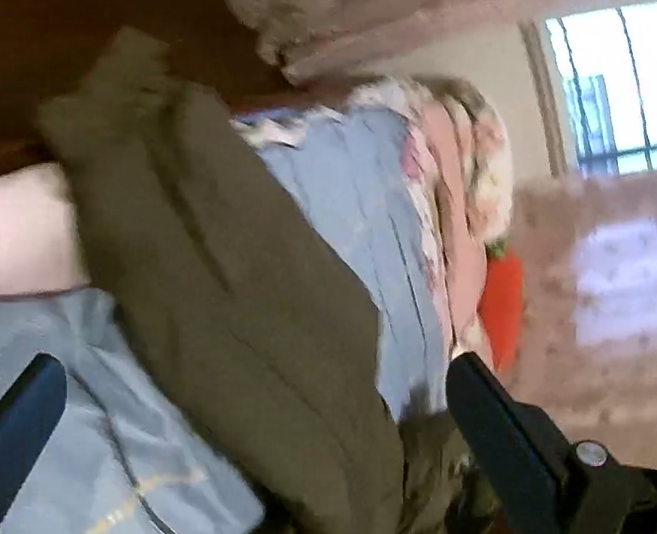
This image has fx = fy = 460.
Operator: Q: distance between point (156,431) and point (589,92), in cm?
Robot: 182.1 centimetres
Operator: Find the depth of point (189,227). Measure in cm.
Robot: 22.8 centimetres
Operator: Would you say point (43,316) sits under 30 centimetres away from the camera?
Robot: yes
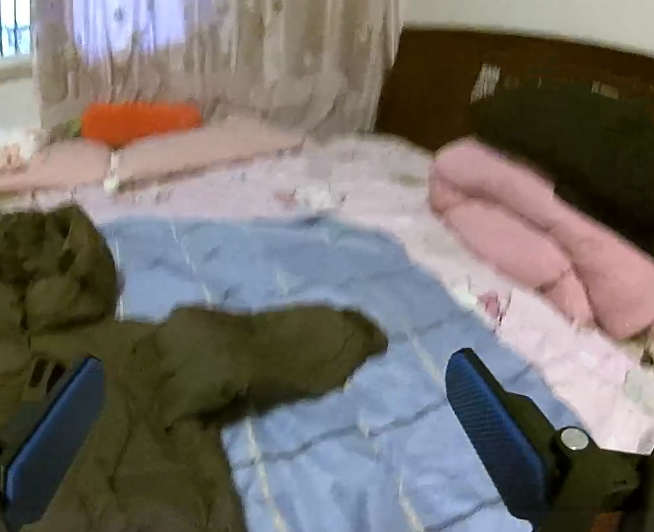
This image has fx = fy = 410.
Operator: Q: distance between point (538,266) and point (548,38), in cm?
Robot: 91.6 centimetres
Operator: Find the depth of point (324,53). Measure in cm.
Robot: 169.2 centimetres
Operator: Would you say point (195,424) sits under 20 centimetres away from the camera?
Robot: no
